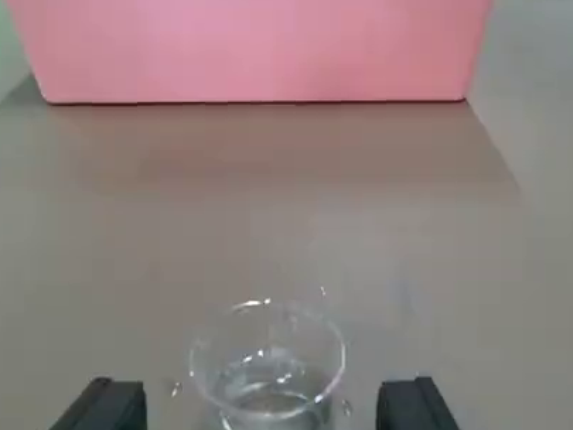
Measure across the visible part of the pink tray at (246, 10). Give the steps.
True size ~ 30.0 cm
Edge pixels: (9, 5), (492, 1)
Size in the image = sqrt((492 - 9)**2 + (5 - 1)**2) = 483 px
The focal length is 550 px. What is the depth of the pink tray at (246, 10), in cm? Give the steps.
Depth = focal length * true size / size in the image = 550 * 30.0 / 483 = 34.2 cm
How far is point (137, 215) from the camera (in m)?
0.274
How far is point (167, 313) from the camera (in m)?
0.217
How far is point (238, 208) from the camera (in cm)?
27.9
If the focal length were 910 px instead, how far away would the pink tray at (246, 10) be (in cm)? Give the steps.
Depth = focal length * true size / size in the image = 910 * 30.0 / 483 = 56.5 cm
